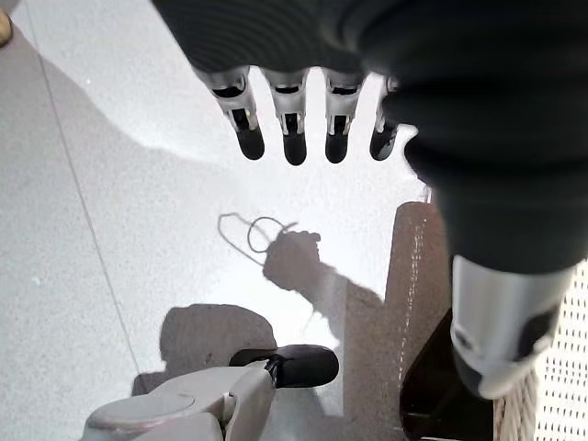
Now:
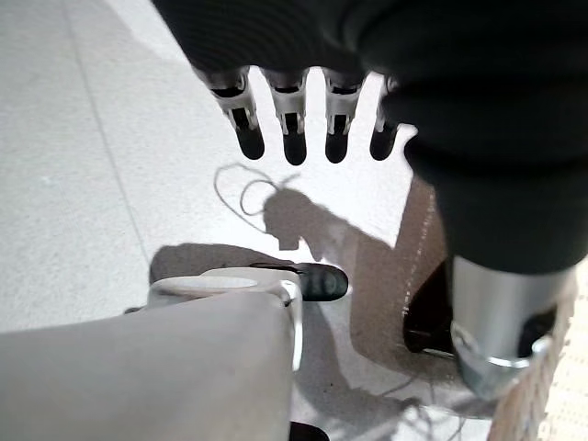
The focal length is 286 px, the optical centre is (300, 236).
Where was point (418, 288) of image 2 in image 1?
[411, 363]
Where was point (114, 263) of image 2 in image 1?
[100, 361]
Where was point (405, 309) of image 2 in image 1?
[400, 387]
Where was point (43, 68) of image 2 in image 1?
[37, 173]
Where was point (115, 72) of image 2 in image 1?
[105, 172]
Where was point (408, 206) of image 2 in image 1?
[392, 278]
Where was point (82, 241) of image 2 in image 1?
[69, 340]
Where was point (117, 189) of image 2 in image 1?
[104, 285]
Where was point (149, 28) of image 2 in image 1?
[137, 131]
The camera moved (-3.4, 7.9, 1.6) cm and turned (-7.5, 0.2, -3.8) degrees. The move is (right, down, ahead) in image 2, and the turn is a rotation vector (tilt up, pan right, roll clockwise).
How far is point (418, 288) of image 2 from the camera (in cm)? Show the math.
In image 1: (411, 363)
Lens distortion: small
Without the rotation = (411, 363) rotated by (7.5, -0.2, 3.8) degrees = (397, 327)
Shift in y = 327 - 288 = 39 px
Pixels from centre = 327 - 236 = 91 px
Depth = (focal length * move down - pixels from centre * move ahead) / shift = (286 * 7.9 - 91 * 1.6) / 39 = (2259.4 - 145.6) / 39 = 2113.8 / 39 = 54.2 cm
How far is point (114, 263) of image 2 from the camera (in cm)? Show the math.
In image 1: (100, 361)
Lens distortion: small
Without the rotation = (100, 361) rotated by (7.5, -0.2, 3.8) degrees = (101, 306)
Shift in y = 306 - 263 = 43 px
Pixels from centre = 306 - 236 = 70 px
Depth = (focal length * move down - pixels from centre * move ahead) / shift = (286 * 7.9 - 70 * 1.6) / 43 = (2259.4 - 112) / 43 = 2147.4 / 43 = 49.9 cm
